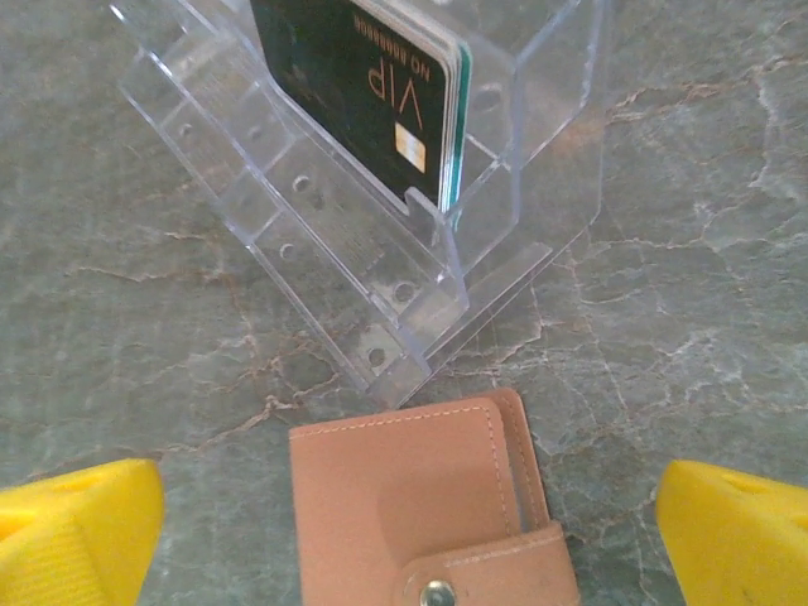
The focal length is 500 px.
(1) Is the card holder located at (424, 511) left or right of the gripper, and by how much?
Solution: right by 0.4 centimetres
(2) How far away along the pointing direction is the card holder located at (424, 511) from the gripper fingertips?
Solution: 3.2 centimetres
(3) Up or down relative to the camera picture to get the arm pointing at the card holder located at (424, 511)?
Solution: down
